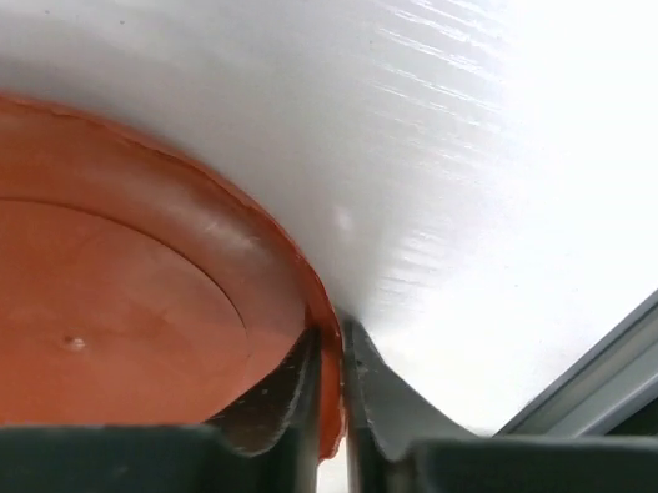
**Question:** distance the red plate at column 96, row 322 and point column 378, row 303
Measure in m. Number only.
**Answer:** 0.075

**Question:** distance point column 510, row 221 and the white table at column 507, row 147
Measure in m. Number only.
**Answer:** 0.020

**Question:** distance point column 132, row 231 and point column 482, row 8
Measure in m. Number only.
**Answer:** 0.086

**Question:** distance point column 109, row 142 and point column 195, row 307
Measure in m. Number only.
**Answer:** 0.046

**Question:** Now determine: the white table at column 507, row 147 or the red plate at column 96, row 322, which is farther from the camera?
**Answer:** red plate

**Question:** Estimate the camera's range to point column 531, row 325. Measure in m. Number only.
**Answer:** 0.143

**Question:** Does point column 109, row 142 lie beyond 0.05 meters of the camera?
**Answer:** Yes.

